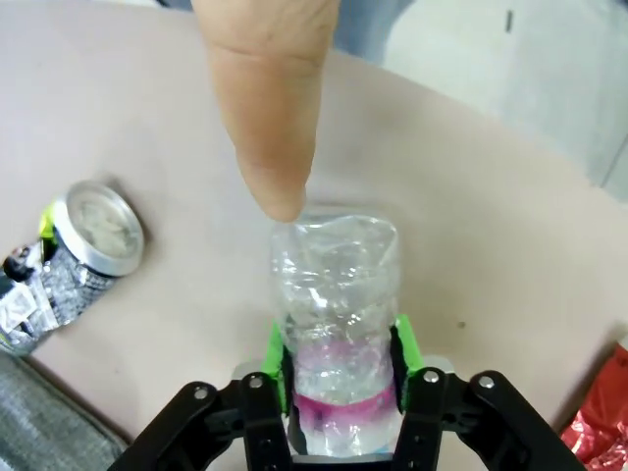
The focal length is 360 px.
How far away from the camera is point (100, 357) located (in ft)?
0.613

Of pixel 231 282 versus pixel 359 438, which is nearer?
pixel 359 438

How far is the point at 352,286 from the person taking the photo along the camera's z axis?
12.6 centimetres

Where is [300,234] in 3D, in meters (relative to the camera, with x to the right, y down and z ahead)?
(-0.004, -0.003, 0.132)

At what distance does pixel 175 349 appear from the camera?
0.588 feet

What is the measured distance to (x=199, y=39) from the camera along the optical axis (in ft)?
0.500

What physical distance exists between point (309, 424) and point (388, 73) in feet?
0.488

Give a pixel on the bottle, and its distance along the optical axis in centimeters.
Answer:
(335, 275), 12.8 centimeters

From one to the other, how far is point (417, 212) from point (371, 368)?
7.2 centimetres

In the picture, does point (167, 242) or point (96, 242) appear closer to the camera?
point (96, 242)

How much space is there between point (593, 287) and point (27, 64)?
0.369 m

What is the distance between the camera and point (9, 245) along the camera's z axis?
0.606 feet

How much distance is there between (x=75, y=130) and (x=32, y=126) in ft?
0.141

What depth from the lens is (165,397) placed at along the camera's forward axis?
18.5 cm

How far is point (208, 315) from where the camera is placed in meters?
0.174

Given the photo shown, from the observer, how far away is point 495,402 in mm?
86

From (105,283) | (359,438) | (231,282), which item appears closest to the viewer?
(359,438)

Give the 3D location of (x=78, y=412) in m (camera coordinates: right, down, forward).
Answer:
(-0.158, 0.115, 0.189)
